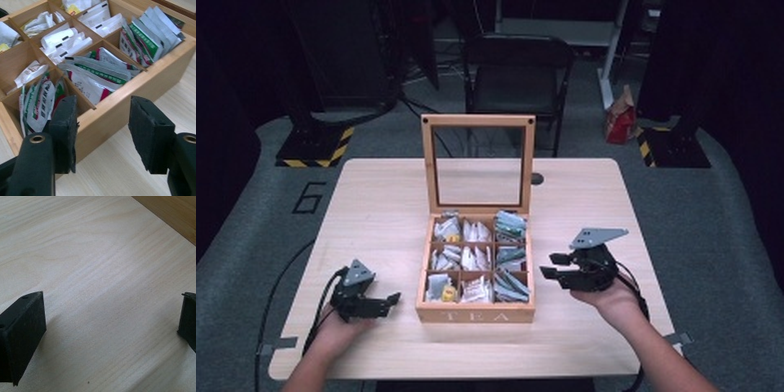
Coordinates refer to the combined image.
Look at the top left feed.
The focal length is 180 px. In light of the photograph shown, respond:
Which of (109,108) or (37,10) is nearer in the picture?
(109,108)

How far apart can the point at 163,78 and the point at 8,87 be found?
0.703ft

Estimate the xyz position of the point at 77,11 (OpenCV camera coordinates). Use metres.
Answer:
(-0.033, -0.138, 0.279)

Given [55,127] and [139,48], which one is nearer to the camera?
[55,127]

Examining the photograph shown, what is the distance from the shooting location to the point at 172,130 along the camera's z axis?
7.3cm

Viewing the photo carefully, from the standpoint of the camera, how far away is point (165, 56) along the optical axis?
0.648 ft

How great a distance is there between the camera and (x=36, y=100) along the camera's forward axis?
0.170m

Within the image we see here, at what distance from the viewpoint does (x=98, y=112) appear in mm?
163

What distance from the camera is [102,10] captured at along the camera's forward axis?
27.1 centimetres

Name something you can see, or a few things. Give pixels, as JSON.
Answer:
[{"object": "wall", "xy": [127, 102]}]

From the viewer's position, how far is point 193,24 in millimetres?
212

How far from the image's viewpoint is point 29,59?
9.75 inches

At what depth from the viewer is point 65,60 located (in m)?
0.191

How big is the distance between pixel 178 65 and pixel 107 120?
0.111 m

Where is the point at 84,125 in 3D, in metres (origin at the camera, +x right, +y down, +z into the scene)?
(-0.012, 0.024, 0.157)

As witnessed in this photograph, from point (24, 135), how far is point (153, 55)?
0.512 ft

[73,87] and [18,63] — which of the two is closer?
[73,87]

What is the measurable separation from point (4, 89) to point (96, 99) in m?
0.149
